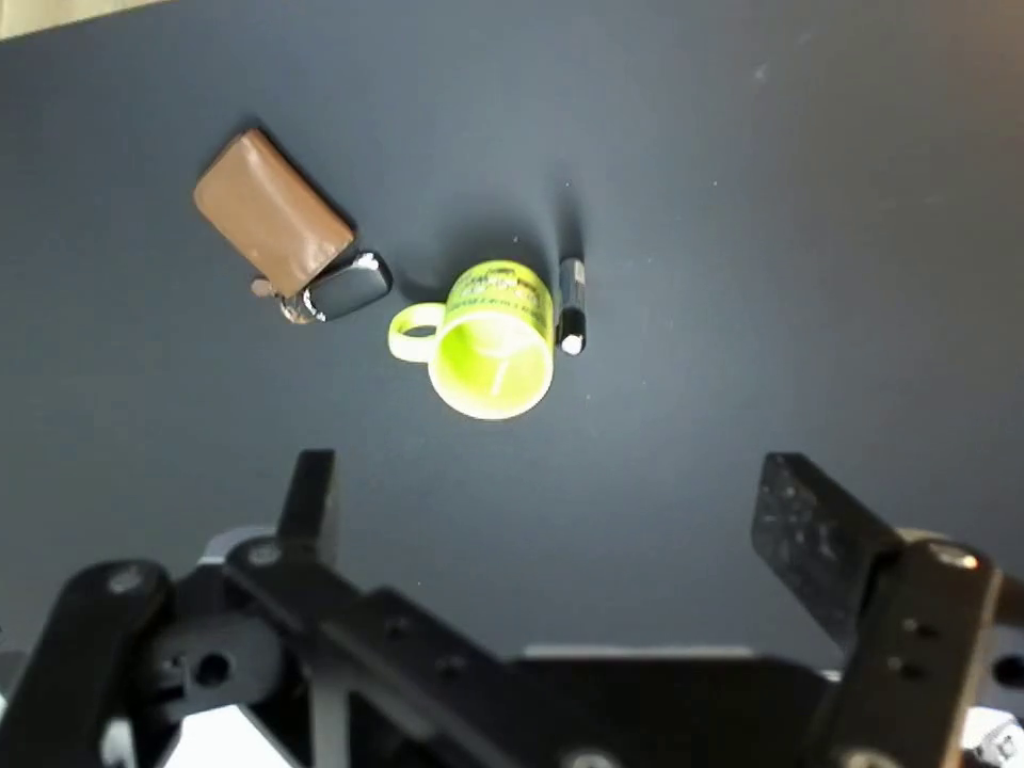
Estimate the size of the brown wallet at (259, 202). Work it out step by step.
Physical size: about 11.1 cm
Opposite edges: (218, 158), (322, 269)
Size in pixels = sqrt((322 - 218)^2 + (269 - 158)^2) = 152 px
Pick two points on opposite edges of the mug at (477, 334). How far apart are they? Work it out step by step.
Physical size: about 10.4 cm
Opposite edges: (451, 291), (525, 411)
Size in pixels = sqrt((525 - 451)^2 + (411 - 291)^2) = 141 px
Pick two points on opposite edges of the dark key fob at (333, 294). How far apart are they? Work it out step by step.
Physical size: about 7.8 cm
Opposite edges: (304, 310), (385, 267)
Size in pixels = sqrt((385 - 304)^2 + (310 - 267)^2) = 92 px
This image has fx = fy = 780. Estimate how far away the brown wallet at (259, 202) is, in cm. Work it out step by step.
Depth = focal length * physical size / size in pixels = 780 * 11.1 / 152 = 57.0 cm
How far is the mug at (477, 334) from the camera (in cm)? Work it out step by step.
Depth = focal length * physical size / size in pixels = 780 * 10.4 / 141 = 57.5 cm
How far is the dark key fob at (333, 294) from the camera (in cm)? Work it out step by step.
Depth = focal length * physical size / size in pixels = 780 * 7.8 / 92 = 66.1 cm
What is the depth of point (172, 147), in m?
0.603
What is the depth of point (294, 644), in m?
0.100
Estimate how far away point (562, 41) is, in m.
0.520
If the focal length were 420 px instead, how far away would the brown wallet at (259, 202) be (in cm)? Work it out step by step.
Depth = focal length * physical size / size in pixels = 420 * 11.1 / 152 = 30.7 cm
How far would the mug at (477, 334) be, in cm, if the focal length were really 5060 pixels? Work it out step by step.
Depth = focal length * physical size / size in pixels = 5060 * 10.4 / 141 = 373.2 cm
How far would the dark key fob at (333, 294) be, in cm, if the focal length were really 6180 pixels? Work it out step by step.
Depth = focal length * physical size / size in pixels = 6180 * 7.8 / 92 = 524.0 cm
